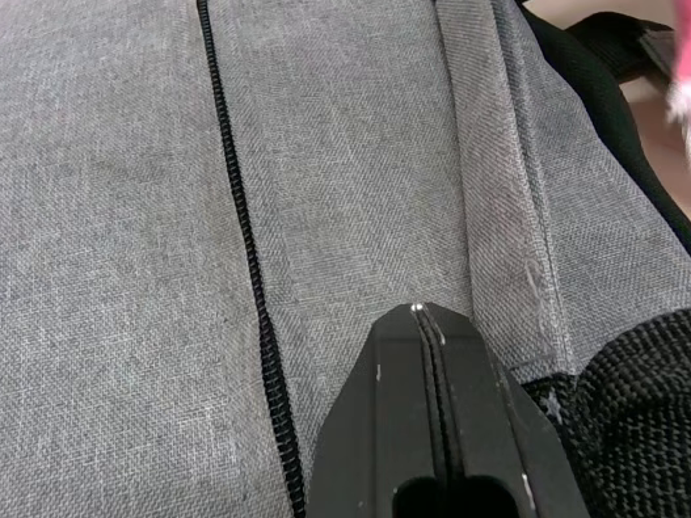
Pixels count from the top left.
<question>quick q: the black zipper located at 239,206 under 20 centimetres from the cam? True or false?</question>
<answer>true</answer>
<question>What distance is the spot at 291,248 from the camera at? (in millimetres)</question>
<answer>approximately 109 millimetres</answer>
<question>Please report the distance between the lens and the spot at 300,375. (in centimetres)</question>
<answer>approximately 9 centimetres</answer>
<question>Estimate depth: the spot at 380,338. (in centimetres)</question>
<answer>approximately 8 centimetres</answer>
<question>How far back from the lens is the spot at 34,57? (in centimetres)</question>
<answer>approximately 15 centimetres</answer>
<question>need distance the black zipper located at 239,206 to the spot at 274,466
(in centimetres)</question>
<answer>approximately 6 centimetres</answer>
